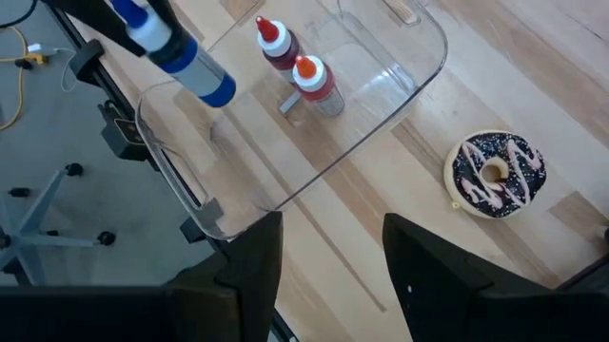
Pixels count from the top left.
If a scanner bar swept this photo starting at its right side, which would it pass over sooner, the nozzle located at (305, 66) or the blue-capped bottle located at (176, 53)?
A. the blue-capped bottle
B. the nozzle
B
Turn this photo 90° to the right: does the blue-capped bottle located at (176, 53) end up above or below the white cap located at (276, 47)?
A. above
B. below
A
